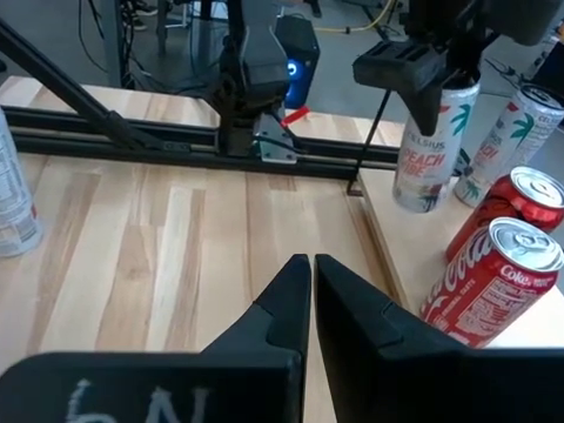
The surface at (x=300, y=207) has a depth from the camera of 516 mm.
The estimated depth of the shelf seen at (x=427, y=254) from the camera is 433 mm.
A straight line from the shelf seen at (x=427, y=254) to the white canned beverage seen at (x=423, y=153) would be 127 mm long.
